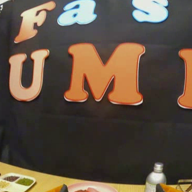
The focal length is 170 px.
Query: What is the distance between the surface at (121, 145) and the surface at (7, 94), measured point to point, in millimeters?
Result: Somewhere around 766 millimeters.
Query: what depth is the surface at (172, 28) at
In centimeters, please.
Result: Its depth is about 71.9 centimeters.
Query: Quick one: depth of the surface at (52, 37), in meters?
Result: Close to 0.906 meters.
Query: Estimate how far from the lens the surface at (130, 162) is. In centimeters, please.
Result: Estimated at 68.6 centimeters.
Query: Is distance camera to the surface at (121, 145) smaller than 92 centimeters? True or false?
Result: true
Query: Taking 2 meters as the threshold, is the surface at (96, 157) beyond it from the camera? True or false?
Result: false
